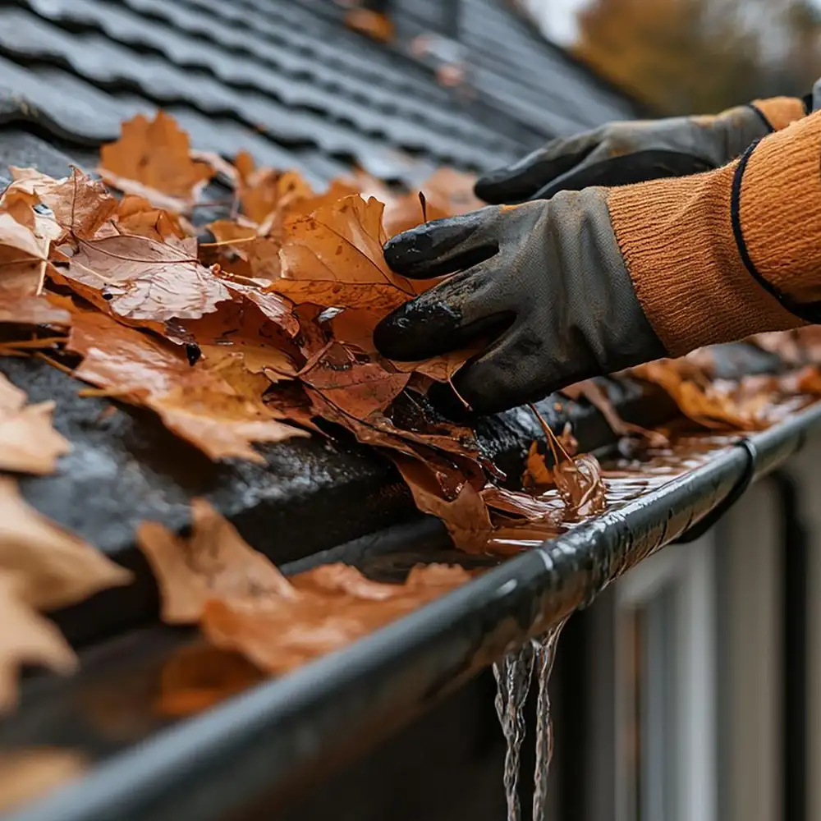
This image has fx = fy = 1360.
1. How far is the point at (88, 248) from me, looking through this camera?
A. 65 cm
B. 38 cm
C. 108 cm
A
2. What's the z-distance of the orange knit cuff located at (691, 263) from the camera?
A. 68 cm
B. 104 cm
A
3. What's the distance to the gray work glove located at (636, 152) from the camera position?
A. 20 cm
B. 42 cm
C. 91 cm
C
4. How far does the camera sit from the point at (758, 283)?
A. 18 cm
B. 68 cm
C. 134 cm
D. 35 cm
B
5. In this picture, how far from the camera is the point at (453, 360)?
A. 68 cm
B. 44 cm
A
